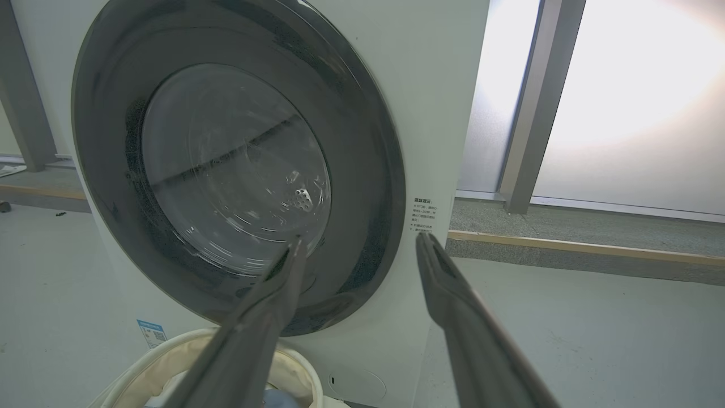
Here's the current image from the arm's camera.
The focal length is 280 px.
Input: what depth is the cream canvas basket @ (187, 351) at
Report lengths in centimeters.
Output: About 47.5 centimetres.
Input: Can you tell how far the white washing machine @ (436, 113) is from the camera? Report lengths in centimeters.
Output: I'd say 31.9 centimetres.
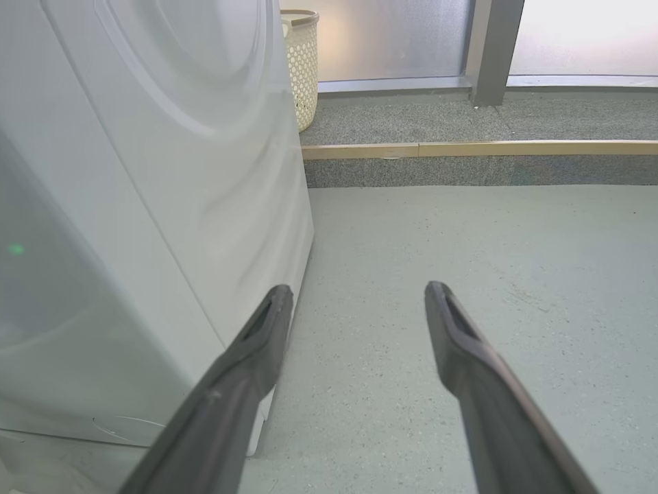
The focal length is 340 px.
Input: what depth is the machine @ (127, 171) at
Report lengths in centimeters.
Output: About 21.0 centimetres.
Input: Can you tell how far the perforated cream bin @ (302, 62) is from the camera? Report lengths in centimeters.
Output: I'd say 76.2 centimetres.
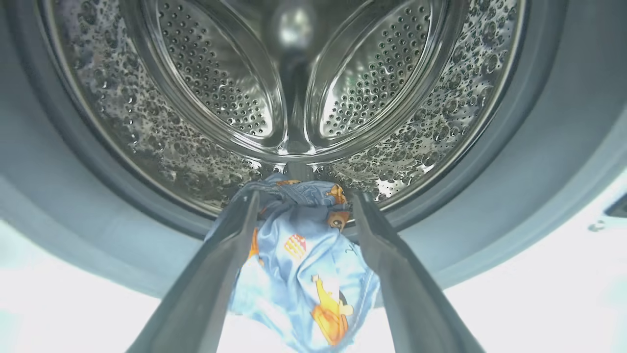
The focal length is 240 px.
Input: what depth is the spot at (100, 244) at
Report lengths in centimeters.
Output: About 17.1 centimetres.
Input: Can you tell how far the spot at (131, 232) is from the camera? Report lengths in centimeters.
Output: I'd say 19.7 centimetres.
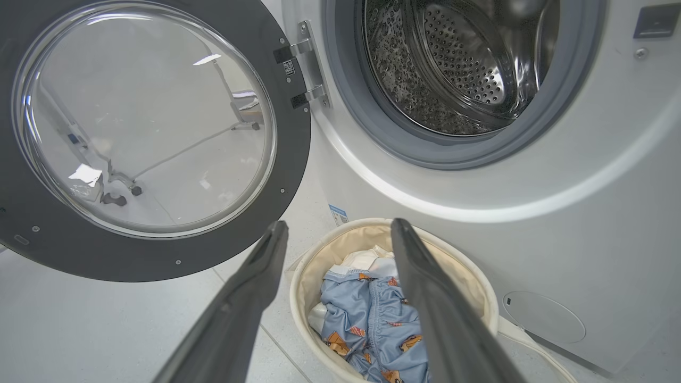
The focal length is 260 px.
Input: what depth is the open drum @ (453, 68) at
Report lengths in centimeters.
Output: About 58.5 centimetres.
Input: Can you tell how far the clothes @ (367, 314) is from the camera? Report lengths in centimeters.
Output: I'd say 37.2 centimetres.
